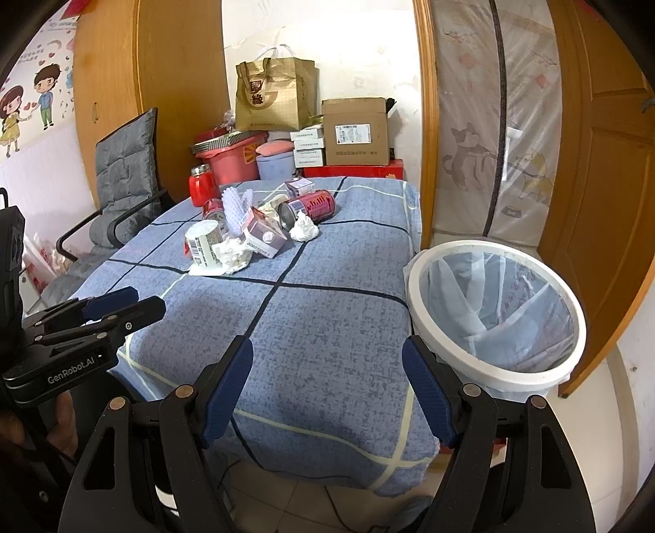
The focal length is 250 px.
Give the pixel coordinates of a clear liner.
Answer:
[495, 307]

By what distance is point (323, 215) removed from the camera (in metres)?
0.409

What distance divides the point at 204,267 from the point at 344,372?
0.241 meters

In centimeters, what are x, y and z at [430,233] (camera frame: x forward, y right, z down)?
(115.9, 51.7, -20.9)

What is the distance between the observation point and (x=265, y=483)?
455mm

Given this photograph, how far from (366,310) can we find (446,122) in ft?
4.132

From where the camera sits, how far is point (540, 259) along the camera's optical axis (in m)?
1.103

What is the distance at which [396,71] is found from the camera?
74.7 cm

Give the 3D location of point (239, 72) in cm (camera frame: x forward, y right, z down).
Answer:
(67.5, -32.3, -76.4)

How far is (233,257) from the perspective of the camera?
1.018 ft

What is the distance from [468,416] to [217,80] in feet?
4.689

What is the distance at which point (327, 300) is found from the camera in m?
0.255

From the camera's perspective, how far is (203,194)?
571 millimetres

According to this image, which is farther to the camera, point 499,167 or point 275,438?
point 499,167

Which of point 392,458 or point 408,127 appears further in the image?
point 408,127

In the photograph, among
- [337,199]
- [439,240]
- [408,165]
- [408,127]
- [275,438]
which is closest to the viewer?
[275,438]

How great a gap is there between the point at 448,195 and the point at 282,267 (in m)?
1.277

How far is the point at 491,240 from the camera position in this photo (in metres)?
1.280
